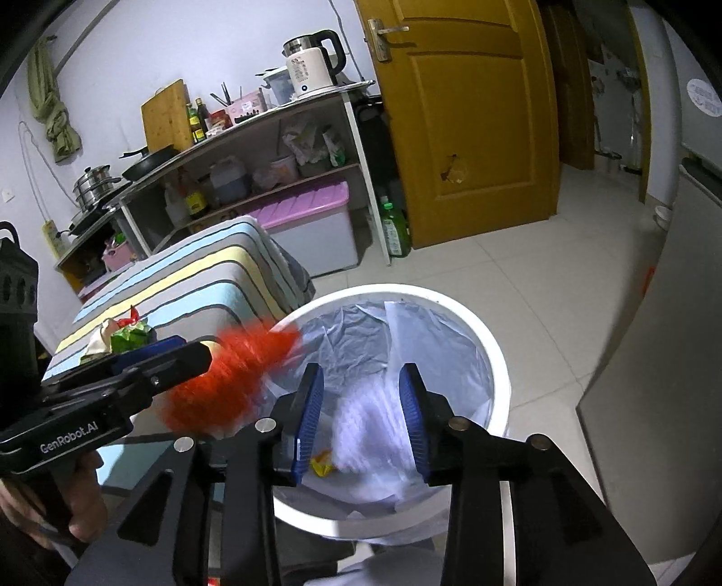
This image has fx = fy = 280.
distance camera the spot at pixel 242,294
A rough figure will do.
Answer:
About 328 mm
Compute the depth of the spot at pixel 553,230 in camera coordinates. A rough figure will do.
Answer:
About 1090 mm
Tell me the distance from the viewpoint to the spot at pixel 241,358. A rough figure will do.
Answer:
About 175 mm
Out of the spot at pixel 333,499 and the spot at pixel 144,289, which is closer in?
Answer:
The spot at pixel 333,499
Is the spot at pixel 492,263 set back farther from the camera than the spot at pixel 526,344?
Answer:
Yep
